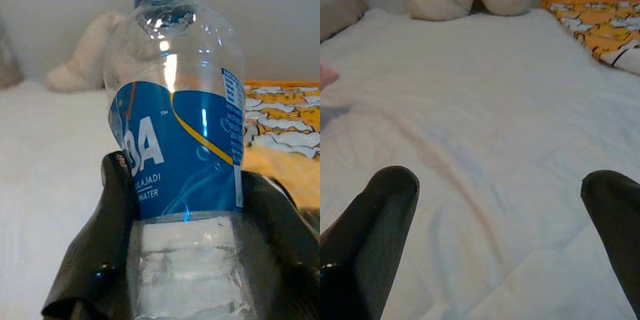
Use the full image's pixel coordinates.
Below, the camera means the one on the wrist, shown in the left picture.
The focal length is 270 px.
**Tell me the distance from the viewpoint to the blue label seen at x=178, y=153. Answer in mm. Tell me briefly.**
The depth is 78 millimeters.

**Tell me the distance from the viewpoint to the spot at x=137, y=91. Answer in mm. Tell me briefly.**
The depth is 89 millimeters.

**Tell me the distance from the viewpoint to the spot at x=48, y=198. Answer in mm. Tell me briefly.**
The depth is 413 millimeters.

**Tell me the distance from the viewpoint to the spot at x=210, y=73. Answer in mm. Tell me briefly.**
The depth is 88 millimeters.

**Tell me the distance from the viewpoint to the spot at x=187, y=210. Answer in mm. Tell me briefly.**
The depth is 74 millimeters.

**Tell me the distance from the viewpoint to the spot at x=199, y=172. Answer in mm. Tell me briefly.**
The depth is 76 millimeters.

**The blue label seen at x=178, y=153 to the spot at x=187, y=210, how far in mm? Tell me briefly.**
Around 16 millimeters, point to point.

